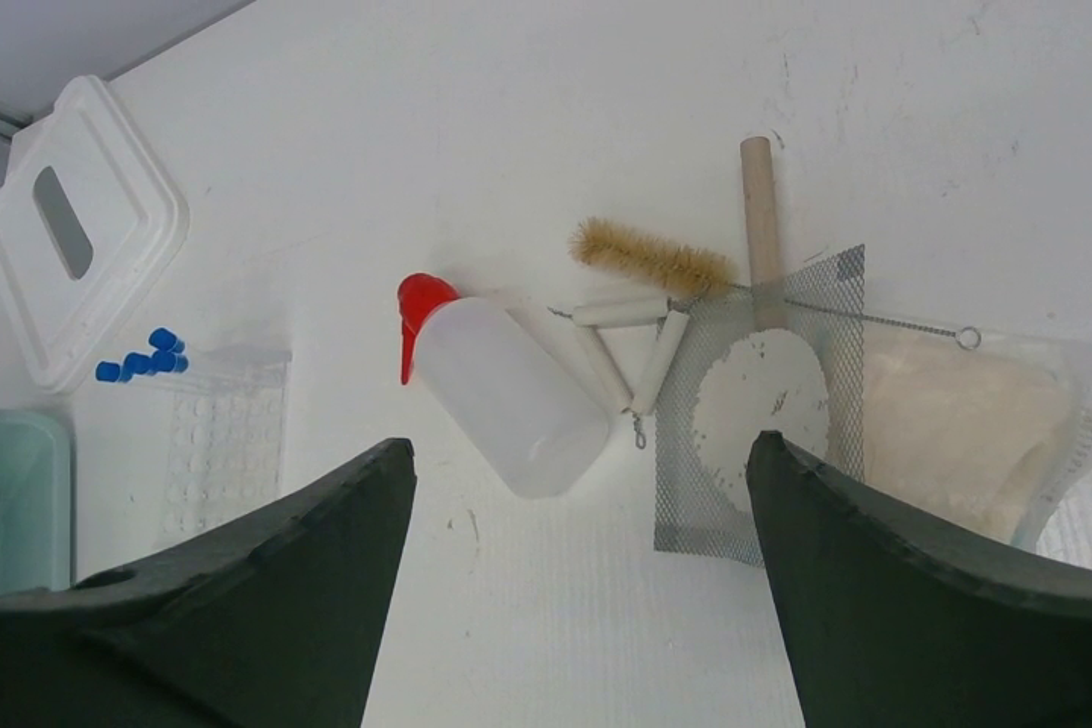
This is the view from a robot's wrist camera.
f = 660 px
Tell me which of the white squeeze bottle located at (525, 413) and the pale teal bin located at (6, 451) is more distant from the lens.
pale teal bin
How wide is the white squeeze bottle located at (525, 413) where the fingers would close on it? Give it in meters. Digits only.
0.056
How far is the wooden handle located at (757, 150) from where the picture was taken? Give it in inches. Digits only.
12.3
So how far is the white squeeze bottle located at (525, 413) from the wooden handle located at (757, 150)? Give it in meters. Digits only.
0.168
